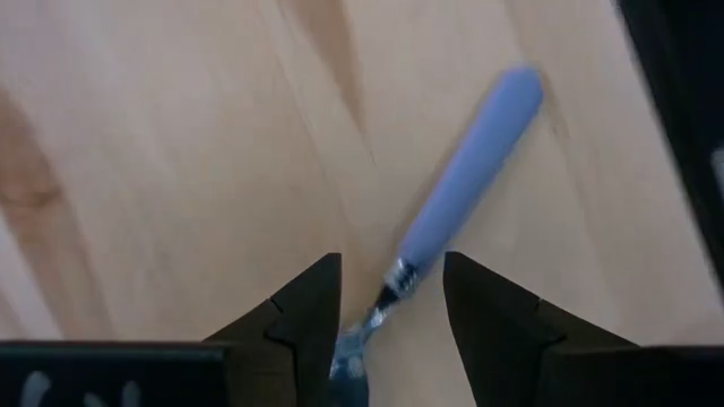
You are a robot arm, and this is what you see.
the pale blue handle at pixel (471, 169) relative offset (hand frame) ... Right: 3 centimeters / up: 2 centimeters / forward: 3 centimeters
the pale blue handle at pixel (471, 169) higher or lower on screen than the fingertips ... Higher
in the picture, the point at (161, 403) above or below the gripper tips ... Below
